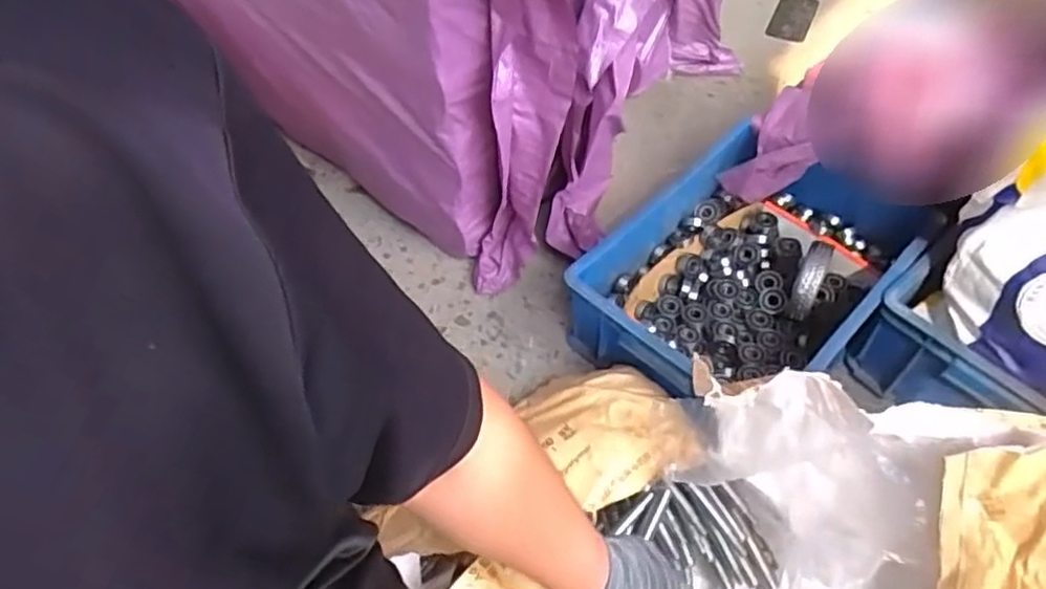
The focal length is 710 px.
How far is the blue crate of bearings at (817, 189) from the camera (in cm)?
92.7
